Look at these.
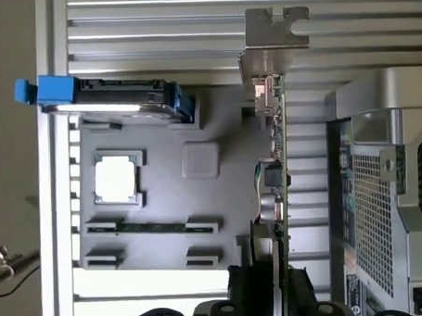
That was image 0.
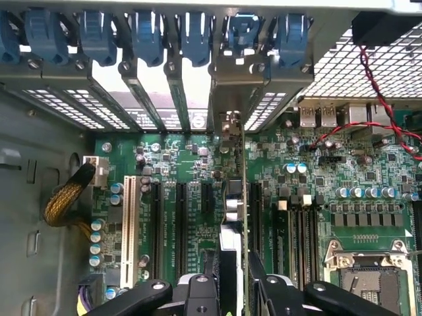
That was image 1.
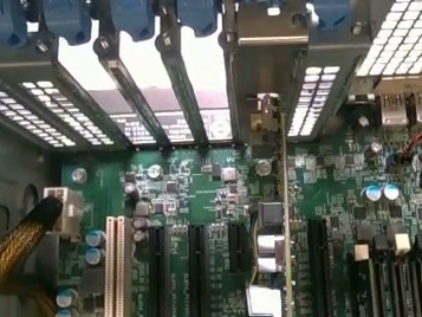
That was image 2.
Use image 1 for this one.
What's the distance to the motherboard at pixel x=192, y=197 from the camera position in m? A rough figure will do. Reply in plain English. The motherboard at pixel x=192, y=197 is at a depth of 0.22 meters.
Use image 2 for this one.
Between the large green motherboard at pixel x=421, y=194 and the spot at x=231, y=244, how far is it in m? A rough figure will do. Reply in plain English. Measured in 3D, the distance from the spot at x=231, y=244 to the large green motherboard at pixel x=421, y=194 is 0.10 meters.
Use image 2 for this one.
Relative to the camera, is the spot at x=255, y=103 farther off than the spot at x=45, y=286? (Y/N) N
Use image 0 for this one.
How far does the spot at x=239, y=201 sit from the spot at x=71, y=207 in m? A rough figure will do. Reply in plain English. The Euclidean distance from the spot at x=71, y=207 to the spot at x=239, y=201 measures 0.20 meters.
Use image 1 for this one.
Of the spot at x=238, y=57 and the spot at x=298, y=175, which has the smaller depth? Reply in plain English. Comparing the spot at x=238, y=57 and the spot at x=298, y=175, the smaller distance from the camera belongs to the spot at x=238, y=57.
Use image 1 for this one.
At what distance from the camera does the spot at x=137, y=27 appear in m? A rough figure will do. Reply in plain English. The camera sees the spot at x=137, y=27 at a depth of 0.10 meters.
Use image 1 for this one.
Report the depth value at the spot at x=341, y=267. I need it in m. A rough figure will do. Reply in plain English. Relative to the camera, the spot at x=341, y=267 sits at a depth of 0.21 meters.
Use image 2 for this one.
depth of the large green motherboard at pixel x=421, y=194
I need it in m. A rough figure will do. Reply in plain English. Looking through the camera, the large green motherboard at pixel x=421, y=194 is about 0.24 meters away.
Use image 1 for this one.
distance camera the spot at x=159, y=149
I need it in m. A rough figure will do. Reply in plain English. The range from the camera to the spot at x=159, y=149 is 0.22 meters.
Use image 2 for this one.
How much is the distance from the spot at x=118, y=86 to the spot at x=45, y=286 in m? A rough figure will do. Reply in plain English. The real-world distance between the spot at x=118, y=86 and the spot at x=45, y=286 is approximately 0.12 meters.
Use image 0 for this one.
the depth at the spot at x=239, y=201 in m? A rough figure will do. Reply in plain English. The distance between the lens and the spot at x=239, y=201 is 0.42 meters.
